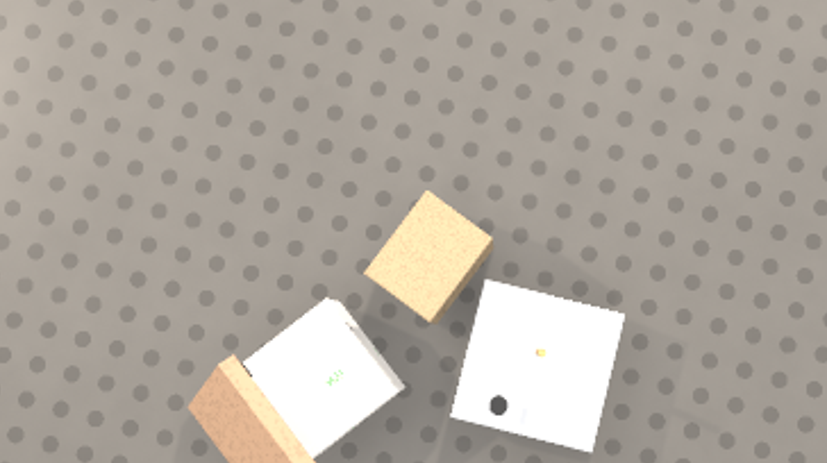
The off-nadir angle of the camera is 8 degrees.
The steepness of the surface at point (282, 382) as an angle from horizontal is 0 degrees.
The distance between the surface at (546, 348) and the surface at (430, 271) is 102 mm.
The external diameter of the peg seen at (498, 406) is 13 mm.
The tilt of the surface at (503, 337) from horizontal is 0 degrees.
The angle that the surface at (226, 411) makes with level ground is 53 degrees.
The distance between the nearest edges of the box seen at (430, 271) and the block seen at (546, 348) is 11 mm.
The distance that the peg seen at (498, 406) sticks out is 19 mm.
